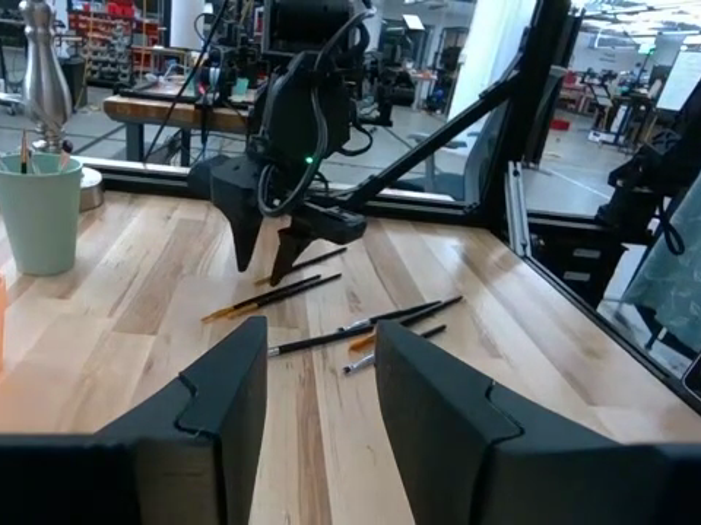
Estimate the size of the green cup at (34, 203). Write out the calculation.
True size ≈ 12.2 cm
Edges: (34, 155), (34, 274)
Apparent size = 274 - 155 = 119 px
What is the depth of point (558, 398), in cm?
38.7
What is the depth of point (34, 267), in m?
0.474
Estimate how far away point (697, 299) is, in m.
2.272
